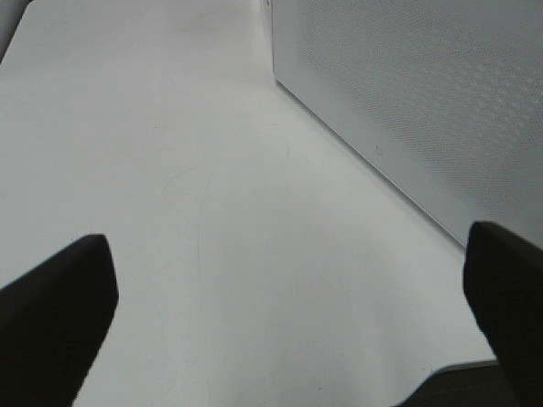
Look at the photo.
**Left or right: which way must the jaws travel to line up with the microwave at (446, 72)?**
right

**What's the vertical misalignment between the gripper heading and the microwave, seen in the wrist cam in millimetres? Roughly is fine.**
up by 22 millimeters

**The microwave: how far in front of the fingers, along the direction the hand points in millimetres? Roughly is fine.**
219 millimeters

